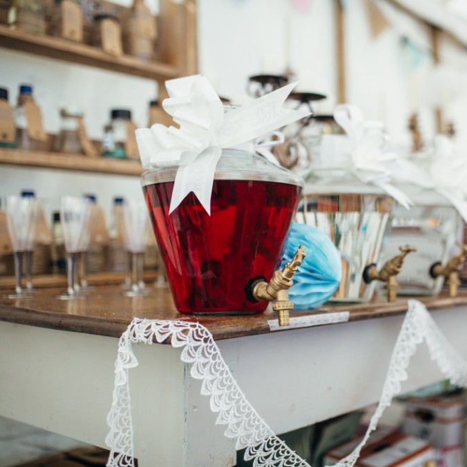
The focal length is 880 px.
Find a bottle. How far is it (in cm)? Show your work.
Position in the image: (116, 239)
Opposite edges: (116, 272), (117, 197)
Span in pixels = sqrt((117 - 116)^2 + (272 - 197)^2) = 75 px
Actual span ≈ 17.2 cm
Distance from the camera = focal length * actual span / span in pixels = 880 * 17.2 / 75 = 201.8 cm
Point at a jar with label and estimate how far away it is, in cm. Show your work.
Position in the image: (29, 122)
Opposite edges: (22, 84), (34, 150)
Span in pixels = sqrt((34 - 22)^2 + (150 - 84)^2) = 67 px
Actual span ≈ 14.3 cm
Distance from the camera = focal length * actual span / span in pixels = 880 * 14.3 / 67 = 187.8 cm
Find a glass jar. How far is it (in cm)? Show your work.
Position in the image: (223, 232)
Opposite edges: (177, 309), (267, 162)
Span in pixels = sqrt((267 - 177)^2 + (309 - 162)^2) = 172 px
Actual span ≈ 25.2 cm
Distance from the camera = focal length * actual span / span in pixels = 880 * 25.2 / 172 = 128.9 cm
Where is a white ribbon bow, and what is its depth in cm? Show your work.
Position in the image: (206, 134)
Opposite edges: (143, 166), (296, 83)
Span in pixels = sqrt((296 - 143)^2 + (166 - 83)^2) = 174 px
Actual span ≈ 25.4 cm
Distance from the camera = focal length * actual span / span in pixels = 880 * 25.4 / 174 = 128.5 cm
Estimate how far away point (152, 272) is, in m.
2.056
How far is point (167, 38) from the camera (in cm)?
216.1
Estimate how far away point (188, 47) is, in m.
2.127
